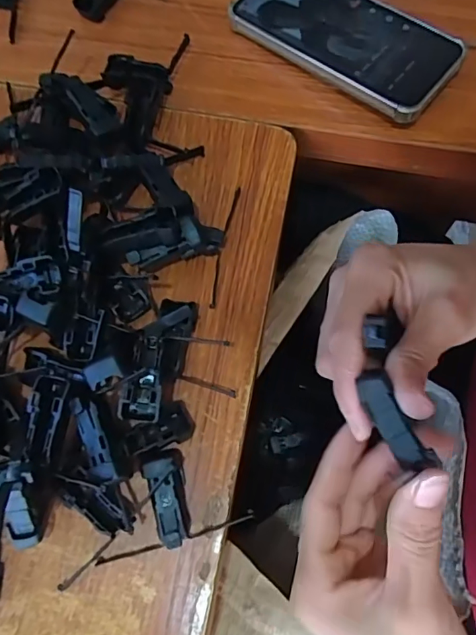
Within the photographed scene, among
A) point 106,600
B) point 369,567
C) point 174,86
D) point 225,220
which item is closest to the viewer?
point 369,567

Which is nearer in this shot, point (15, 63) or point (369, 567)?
point (369, 567)

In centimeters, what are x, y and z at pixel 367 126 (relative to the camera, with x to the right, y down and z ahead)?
(9.5, -13.8, 34.6)

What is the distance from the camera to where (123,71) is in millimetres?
350

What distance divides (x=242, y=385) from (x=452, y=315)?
0.129 m

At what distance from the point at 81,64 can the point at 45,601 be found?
1.181ft

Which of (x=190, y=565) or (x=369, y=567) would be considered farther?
(x=190, y=565)

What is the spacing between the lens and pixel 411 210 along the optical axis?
0.456m

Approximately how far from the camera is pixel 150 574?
0.254 metres

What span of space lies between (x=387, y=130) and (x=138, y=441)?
0.274 metres

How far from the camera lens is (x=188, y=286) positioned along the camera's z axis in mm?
310

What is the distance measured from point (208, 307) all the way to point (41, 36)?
10.30 inches

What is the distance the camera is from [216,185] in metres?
0.332

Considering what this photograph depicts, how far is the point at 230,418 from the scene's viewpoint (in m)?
0.280

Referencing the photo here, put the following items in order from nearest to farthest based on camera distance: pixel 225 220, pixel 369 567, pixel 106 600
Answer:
pixel 369 567 → pixel 106 600 → pixel 225 220

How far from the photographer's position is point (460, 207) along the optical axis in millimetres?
433

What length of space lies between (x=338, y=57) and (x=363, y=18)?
47 mm

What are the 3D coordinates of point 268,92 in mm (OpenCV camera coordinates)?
(24, -167, 360)

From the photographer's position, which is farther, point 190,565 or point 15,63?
point 15,63

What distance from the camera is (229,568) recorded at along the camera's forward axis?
1.041 ft

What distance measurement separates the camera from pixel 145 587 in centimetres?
25.2

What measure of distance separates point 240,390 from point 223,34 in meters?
0.283

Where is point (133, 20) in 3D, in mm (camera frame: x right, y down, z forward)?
(-82, -234, 388)
